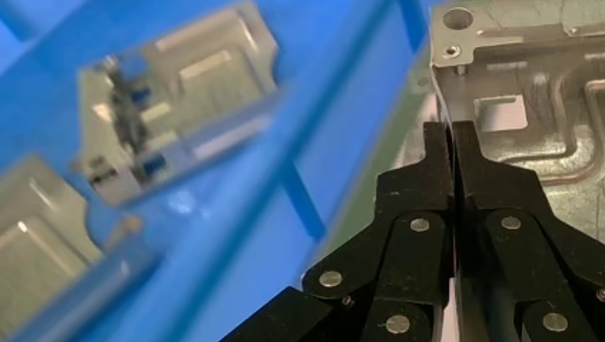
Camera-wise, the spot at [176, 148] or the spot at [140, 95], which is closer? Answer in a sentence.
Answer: From the camera's viewpoint, the closer of the spot at [176, 148] and the spot at [140, 95] is the spot at [176, 148].
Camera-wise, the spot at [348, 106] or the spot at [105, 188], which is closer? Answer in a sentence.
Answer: From the camera's viewpoint, the closer of the spot at [348, 106] and the spot at [105, 188] is the spot at [348, 106].
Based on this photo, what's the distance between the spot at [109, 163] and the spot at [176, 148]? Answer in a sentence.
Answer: Measured point to point, the spot at [109, 163] and the spot at [176, 148] are 1.2 inches apart.
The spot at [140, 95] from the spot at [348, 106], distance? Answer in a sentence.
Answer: Going straight from the spot at [140, 95] to the spot at [348, 106] covers 6.2 inches.
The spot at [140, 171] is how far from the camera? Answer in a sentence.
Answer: Seen from the camera, the spot at [140, 171] lies at a depth of 12.6 inches.
